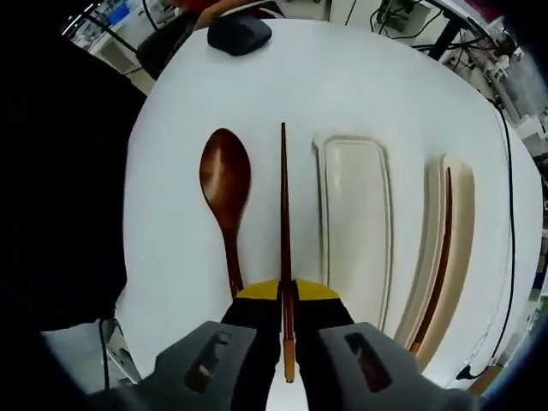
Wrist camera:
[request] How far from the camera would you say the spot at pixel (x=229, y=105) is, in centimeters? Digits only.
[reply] 14.2
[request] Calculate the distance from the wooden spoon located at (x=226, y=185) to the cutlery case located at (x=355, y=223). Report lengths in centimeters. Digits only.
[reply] 9.5
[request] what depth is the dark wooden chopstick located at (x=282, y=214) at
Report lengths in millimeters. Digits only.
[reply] 127
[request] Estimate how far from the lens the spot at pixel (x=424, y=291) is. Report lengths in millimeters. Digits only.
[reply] 104
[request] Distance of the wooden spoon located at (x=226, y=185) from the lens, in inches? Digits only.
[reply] 4.8
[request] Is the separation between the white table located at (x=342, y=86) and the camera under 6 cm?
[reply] No.
